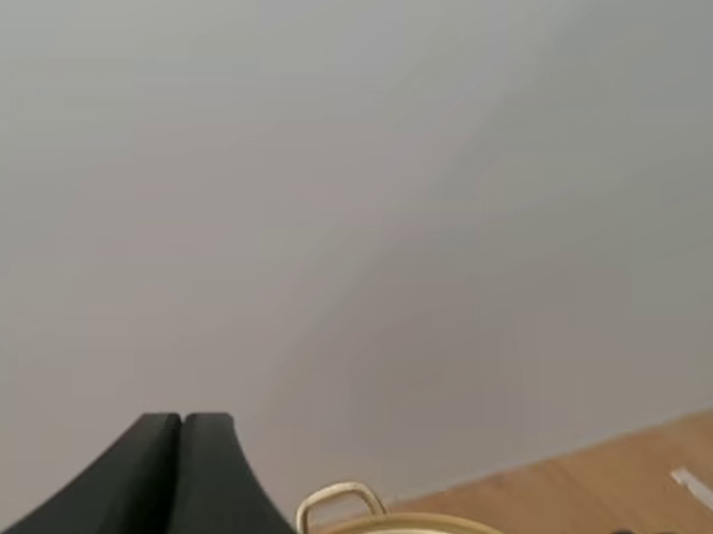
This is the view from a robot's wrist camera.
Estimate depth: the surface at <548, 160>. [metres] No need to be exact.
Looks like 0.53 metres.
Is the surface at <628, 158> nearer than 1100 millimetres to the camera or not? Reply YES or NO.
YES
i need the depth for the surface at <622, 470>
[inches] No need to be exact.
Around 22 inches.
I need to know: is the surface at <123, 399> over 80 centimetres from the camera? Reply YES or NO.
NO
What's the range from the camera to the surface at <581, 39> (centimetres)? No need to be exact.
About 51 centimetres from the camera.
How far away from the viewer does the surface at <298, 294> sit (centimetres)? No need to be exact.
Close to 52 centimetres.
